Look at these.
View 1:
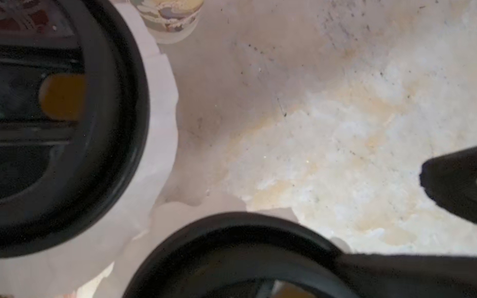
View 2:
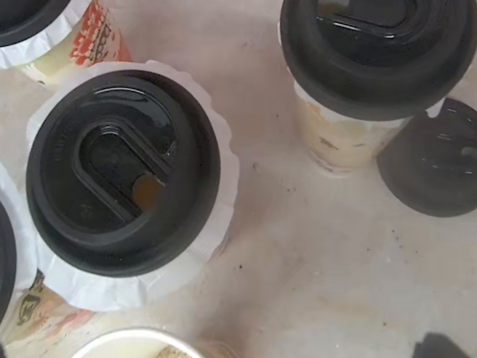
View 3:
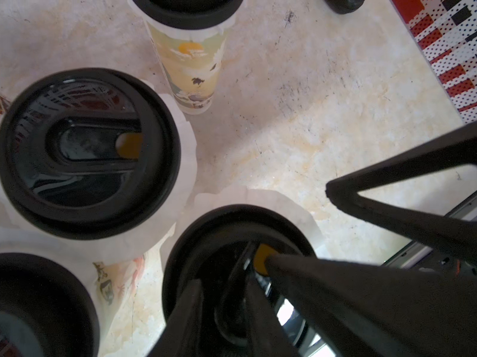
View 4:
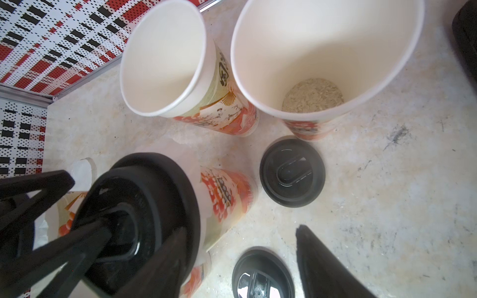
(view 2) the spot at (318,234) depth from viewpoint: 367 mm
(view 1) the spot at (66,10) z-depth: 88 mm
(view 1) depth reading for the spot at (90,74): 86 mm
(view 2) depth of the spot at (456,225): 361 mm
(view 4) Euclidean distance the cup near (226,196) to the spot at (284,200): 115 mm
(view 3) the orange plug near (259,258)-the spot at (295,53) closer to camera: the orange plug near (259,258)
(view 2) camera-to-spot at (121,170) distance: 193 mm
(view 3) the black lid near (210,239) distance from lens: 101 mm
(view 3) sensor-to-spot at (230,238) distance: 99 mm
